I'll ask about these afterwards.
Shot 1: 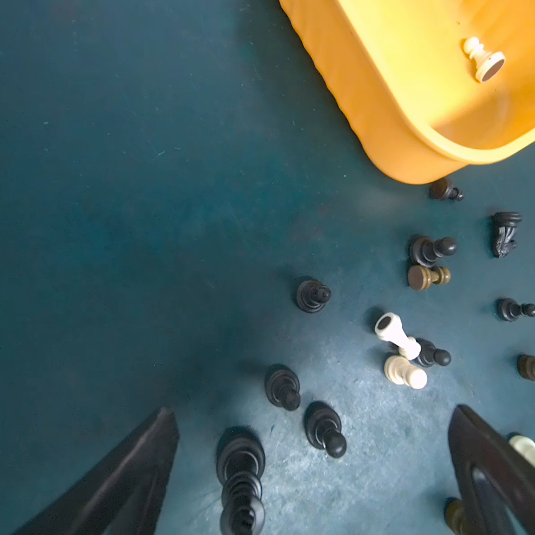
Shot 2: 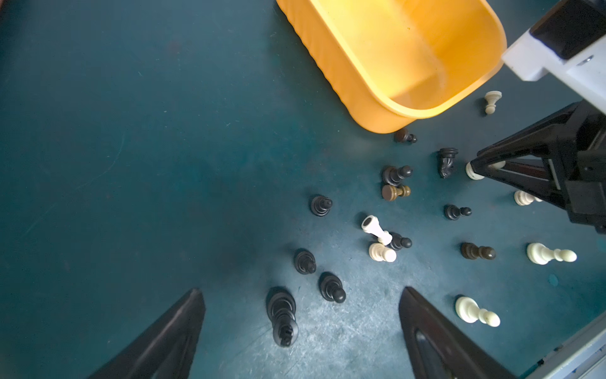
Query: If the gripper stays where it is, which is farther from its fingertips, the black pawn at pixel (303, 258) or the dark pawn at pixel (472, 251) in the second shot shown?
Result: dark pawn
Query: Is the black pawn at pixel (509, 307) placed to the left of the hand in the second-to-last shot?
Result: No.
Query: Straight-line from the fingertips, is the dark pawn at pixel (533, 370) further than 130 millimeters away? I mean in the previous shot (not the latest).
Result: Yes.
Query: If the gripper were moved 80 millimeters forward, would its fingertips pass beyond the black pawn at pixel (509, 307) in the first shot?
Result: No.
